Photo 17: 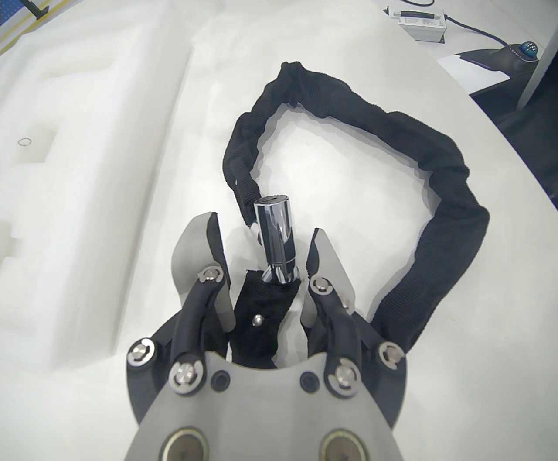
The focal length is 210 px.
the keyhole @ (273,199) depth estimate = 11 cm
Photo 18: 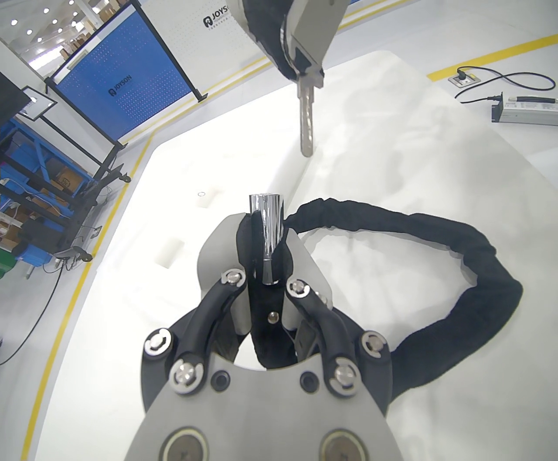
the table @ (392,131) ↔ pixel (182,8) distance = 288 cm
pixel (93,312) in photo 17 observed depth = 12 cm
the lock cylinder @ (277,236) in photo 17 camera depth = 11 cm
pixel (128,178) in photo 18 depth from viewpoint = 220 cm
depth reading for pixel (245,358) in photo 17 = 11 cm
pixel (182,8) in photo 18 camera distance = 192 cm
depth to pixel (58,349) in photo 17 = 10 cm
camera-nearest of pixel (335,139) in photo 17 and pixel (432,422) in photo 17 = pixel (432,422) in photo 17
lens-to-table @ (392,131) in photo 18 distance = 27 cm
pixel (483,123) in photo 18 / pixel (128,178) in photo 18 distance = 268 cm
